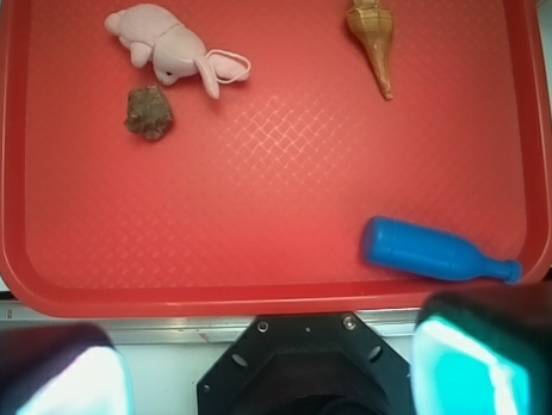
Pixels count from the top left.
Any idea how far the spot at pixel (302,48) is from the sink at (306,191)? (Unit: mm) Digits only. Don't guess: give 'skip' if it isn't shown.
skip
The spot at pixel (359,307) — depth? (Unit: mm) Digits only.
272
Where in the image can you see a red textured plastic tray? Don't guess: give 'skip' if it isn't shown.
(271,217)
